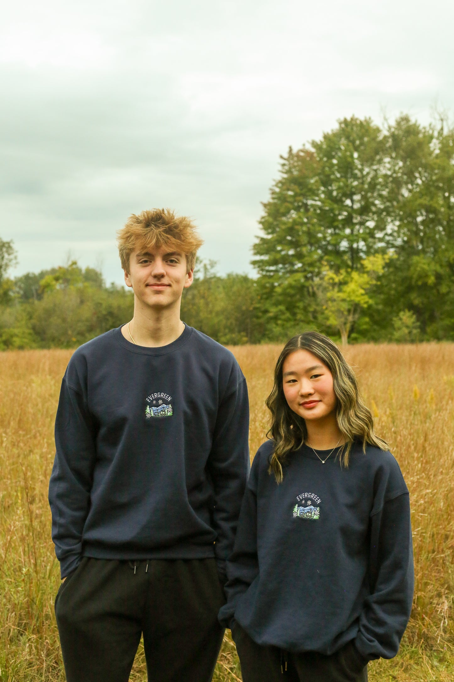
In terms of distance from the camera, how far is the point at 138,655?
8.79 feet

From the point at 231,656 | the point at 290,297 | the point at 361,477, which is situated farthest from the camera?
the point at 290,297

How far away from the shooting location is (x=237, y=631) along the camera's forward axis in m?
1.77

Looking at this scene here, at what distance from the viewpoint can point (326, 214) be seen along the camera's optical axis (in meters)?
33.5

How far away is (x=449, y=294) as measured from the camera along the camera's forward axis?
3186 centimetres

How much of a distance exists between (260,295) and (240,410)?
32584mm

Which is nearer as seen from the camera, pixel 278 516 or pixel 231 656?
pixel 278 516

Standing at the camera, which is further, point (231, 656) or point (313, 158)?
point (313, 158)

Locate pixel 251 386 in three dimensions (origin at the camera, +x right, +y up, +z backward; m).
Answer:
(0.31, -0.57, -7.11)

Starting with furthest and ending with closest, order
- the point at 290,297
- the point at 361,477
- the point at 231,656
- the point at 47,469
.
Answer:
the point at 290,297 → the point at 47,469 → the point at 231,656 → the point at 361,477

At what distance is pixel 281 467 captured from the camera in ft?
6.06

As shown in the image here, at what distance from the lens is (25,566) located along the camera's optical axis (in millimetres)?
2908

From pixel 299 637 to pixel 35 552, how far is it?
173cm

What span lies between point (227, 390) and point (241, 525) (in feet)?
1.49

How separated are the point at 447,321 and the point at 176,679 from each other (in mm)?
32667

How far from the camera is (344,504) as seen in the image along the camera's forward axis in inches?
67.3

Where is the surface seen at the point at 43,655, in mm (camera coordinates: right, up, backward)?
(-818, -1399, -2516)

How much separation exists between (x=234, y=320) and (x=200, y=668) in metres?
32.4

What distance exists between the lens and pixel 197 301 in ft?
108

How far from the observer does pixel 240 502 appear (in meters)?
1.97

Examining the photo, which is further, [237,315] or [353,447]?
[237,315]

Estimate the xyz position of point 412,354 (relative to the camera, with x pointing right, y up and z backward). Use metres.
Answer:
(3.42, -0.24, -10.43)

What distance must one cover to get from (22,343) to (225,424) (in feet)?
108
